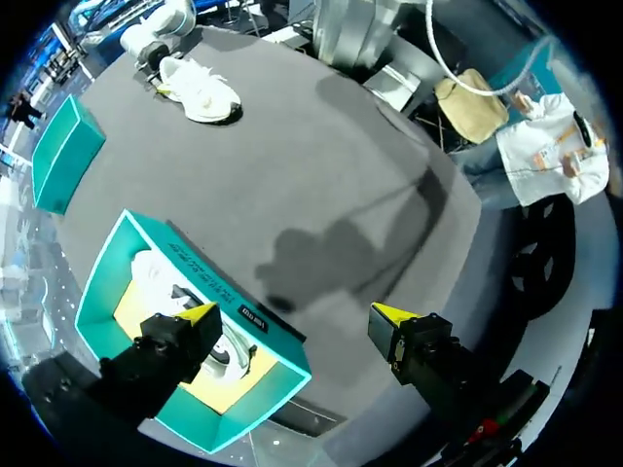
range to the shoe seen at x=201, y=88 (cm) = 32
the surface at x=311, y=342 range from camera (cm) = 37
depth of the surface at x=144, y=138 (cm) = 37
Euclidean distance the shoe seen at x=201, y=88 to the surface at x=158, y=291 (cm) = 42
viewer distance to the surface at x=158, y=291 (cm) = 27
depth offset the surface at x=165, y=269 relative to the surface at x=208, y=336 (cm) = 20
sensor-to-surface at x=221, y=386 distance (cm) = 33
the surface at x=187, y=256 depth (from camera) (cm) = 31
